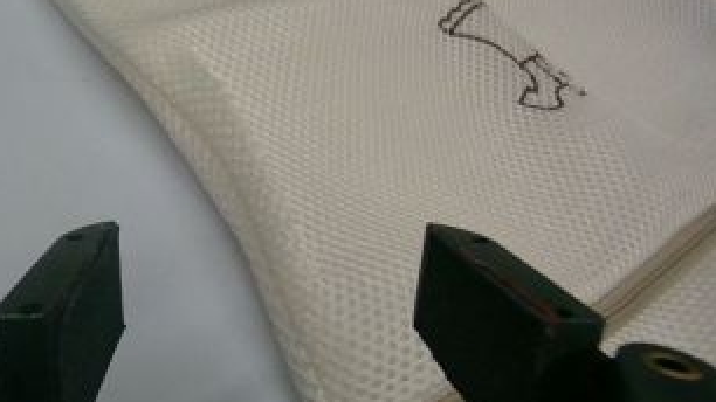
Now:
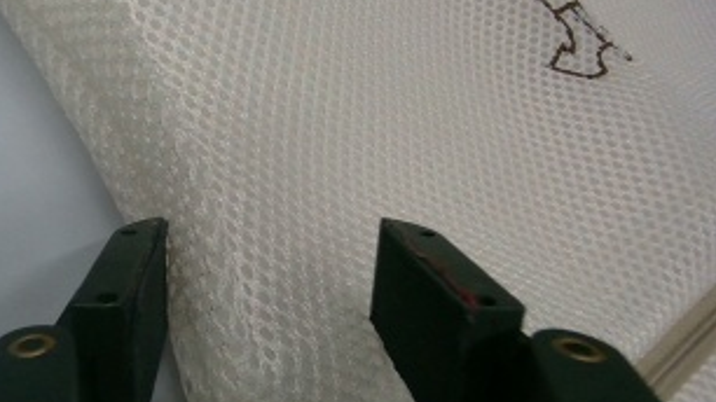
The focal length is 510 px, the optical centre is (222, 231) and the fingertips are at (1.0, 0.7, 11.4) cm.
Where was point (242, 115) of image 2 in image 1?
[296, 143]
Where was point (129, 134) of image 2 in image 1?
[224, 156]
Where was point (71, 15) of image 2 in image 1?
[182, 85]
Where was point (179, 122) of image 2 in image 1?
[256, 152]
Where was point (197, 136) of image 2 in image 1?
[269, 155]
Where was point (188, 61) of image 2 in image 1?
[257, 110]
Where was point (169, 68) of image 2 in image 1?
[246, 116]
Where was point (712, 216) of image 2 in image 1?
[647, 202]
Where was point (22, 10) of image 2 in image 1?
[149, 85]
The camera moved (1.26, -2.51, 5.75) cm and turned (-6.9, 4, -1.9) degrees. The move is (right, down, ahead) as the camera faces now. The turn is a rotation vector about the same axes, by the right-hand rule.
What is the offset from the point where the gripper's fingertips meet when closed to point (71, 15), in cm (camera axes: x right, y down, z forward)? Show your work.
Same point in image 1: (182, 85)
Lens distortion: small
With the camera's turn undone = (182, 85) rotated by (6.9, -4, 1.9) degrees = (150, 12)
Disparity in x = 150 − 71 = 79 px
Pixels from centre = 150 − 222 = -72 px
Depth = (focal length × move right − pixels from centre × move ahead) ÷ disparity = (510 × 1.26 − (-72) × 5.75) ÷ 79 = (642.6 − (-414)) ÷ 79 = 1056.6 ÷ 79 = 13.4 cm
Right of the camera = (x − centre x) × depth ÷ focal length = (71 − 222) × 13.4 ÷ 510 = -4.0 cm
Down from the camera = (y − centre y) × depth ÷ focal length = (15 − 231) × 13.4 ÷ 510 = -5.7 cm
From the fingertips = (right, down, depth) − fingertips = (-4.0, -5.7, 13.4) − (1.0, 0.7, 11.4) = (-5.0, -6.4, 2.0) cm
Would the fingertips close on that exact spot? no
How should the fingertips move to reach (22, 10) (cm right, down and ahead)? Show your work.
Same point in image 1: (149, 85)
Lens distortion: small
With the camera's turn undone = (149, 85) rotated by (6.9, -4, 1.9) degrees = (114, 10)
Disparity in x = 114 − 22 = 92 px
Pixels from centre = 114 − 222 = -108 px
Depth = (focal length × move right − pixels from centre × move ahead) ÷ disparity = (510 × 1.26 − (-108) × 5.75) ÷ 92 = (642.6 − (-621)) ÷ 92 = 1263.6 ÷ 92 = 13.7 cm
Right of the camera = (x − centre x) × depth ÷ focal length = (22 − 222) × 13.7 ÷ 510 = -5.4 cm
Down from the camera = (y − centre y) × depth ÷ focal length = (10 − 231) × 13.7 ÷ 510 = -5.9 cm
From the fingertips = (right, down, depth) − fingertips = (-5.4, -5.9, 13.7) − (1.0, 0.7, 11.4) = (-6.4, -6.6, 2.3) cm
Would the fingertips close on that exact spot? no
